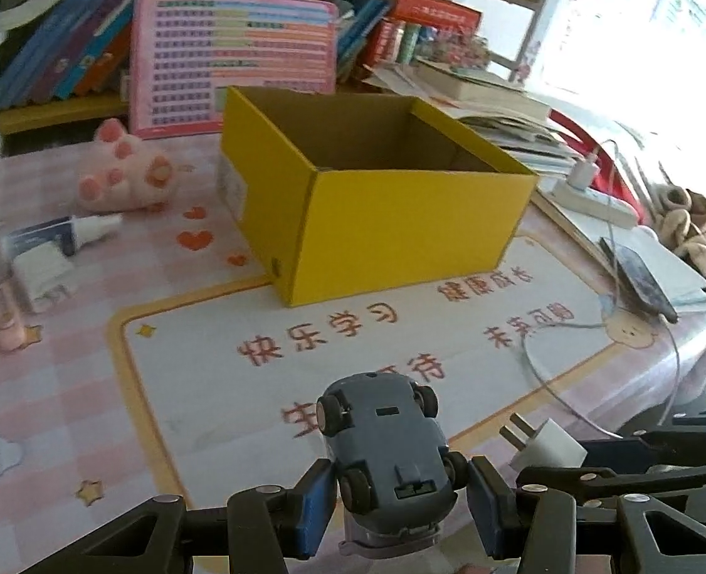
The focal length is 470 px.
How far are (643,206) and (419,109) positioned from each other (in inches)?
52.61

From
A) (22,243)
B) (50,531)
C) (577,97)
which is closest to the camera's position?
(50,531)

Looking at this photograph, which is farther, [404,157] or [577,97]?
[577,97]

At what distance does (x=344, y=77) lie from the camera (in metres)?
0.818

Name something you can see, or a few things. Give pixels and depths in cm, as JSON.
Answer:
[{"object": "grey toy car", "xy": [388, 443], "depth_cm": 14.2}, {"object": "bookshelf", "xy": [59, 116], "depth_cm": 52.4}, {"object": "open yellow box", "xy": [379, 197], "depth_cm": 33.9}]

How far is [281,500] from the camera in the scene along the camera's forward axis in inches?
3.92

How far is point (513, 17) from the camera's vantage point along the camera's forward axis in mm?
1074

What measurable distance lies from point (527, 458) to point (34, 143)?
709mm

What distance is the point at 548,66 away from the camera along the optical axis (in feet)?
4.205

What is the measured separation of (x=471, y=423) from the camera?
1.032ft

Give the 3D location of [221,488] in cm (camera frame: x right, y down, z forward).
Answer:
(-7.7, 11.0, 23.8)

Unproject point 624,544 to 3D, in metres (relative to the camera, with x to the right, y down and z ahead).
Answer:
(0.050, 0.047, 0.067)

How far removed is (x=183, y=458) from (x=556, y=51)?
1499mm

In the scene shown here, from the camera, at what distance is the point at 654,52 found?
1.440 m

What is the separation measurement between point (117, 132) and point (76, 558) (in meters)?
0.425

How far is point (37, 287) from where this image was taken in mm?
298

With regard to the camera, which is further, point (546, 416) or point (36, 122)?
point (36, 122)

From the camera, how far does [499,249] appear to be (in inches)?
18.39
